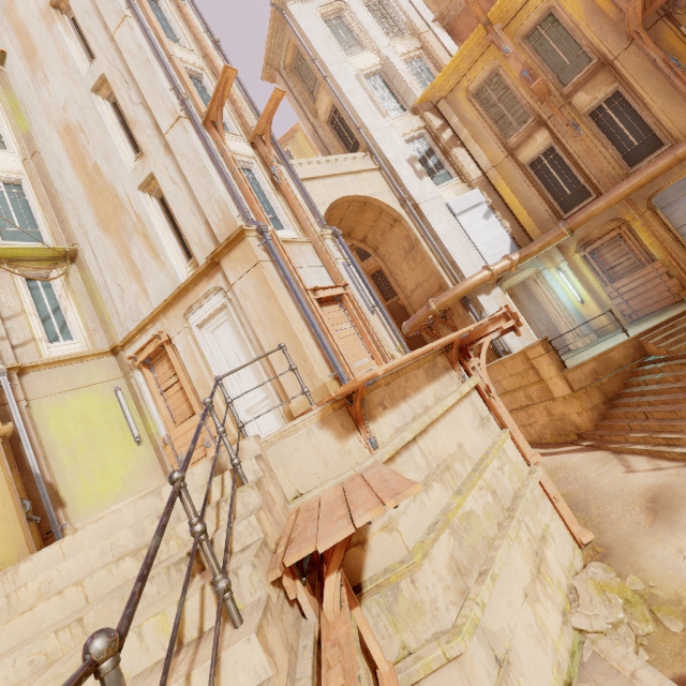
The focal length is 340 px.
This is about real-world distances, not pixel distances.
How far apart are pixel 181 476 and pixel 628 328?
14438 mm

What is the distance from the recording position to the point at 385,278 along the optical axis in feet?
90.0

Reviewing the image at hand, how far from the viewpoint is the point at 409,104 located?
15195 mm

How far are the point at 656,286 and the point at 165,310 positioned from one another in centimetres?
1574

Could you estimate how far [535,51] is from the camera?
12.9 meters

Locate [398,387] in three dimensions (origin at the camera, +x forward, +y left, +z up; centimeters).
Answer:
(584, -94, -76)

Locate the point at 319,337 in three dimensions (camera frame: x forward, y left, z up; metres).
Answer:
(7.64, 0.51, 0.13)

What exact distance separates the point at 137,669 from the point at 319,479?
2.55 metres

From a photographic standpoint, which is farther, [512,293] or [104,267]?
[512,293]

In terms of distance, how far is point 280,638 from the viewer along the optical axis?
7.10 feet

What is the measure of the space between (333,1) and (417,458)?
21028 millimetres

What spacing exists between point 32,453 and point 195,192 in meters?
7.24

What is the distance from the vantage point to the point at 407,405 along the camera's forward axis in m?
5.76

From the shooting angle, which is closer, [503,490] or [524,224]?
[503,490]

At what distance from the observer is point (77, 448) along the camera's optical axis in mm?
8570

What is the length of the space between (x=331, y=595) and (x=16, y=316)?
37.1ft

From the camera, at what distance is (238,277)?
8.26 meters

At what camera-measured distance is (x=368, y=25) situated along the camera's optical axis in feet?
52.3

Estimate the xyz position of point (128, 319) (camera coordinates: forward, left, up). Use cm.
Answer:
(1027, 643, 69)

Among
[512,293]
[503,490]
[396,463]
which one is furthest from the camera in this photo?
[512,293]

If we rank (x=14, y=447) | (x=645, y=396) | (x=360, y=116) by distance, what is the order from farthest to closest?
(x=360, y=116) > (x=645, y=396) > (x=14, y=447)

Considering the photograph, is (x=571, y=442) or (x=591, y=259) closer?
(x=571, y=442)

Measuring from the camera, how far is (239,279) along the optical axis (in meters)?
8.25
